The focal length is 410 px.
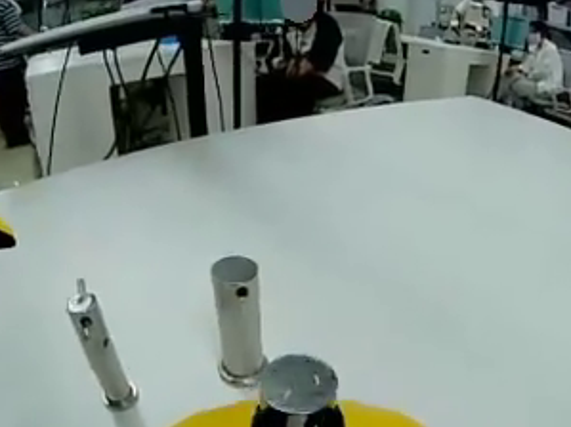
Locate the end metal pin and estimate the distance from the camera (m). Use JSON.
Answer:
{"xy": [296, 387], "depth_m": 0.096}

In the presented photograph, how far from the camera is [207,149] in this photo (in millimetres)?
477

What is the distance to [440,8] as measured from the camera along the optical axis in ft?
16.533

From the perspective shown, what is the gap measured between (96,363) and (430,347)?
0.170 meters

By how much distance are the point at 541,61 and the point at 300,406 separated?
4108mm

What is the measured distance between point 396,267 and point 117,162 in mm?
336

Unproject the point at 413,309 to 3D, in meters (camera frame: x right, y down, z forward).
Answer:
(0.078, 0.058, 0.233)

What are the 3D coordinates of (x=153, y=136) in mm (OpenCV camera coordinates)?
(-815, -485, 2396)

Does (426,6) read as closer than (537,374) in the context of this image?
No

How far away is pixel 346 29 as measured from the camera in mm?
2494

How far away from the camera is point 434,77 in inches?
120.15

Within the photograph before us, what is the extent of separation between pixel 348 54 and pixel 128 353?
255.8cm

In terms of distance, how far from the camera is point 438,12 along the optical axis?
507.4 cm

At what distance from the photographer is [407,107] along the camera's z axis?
0.709 meters

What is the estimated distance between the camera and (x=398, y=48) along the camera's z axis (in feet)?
10.592

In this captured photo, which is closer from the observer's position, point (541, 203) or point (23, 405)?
point (23, 405)

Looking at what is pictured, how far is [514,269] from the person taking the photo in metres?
0.269

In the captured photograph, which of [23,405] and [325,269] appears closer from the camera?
[23,405]
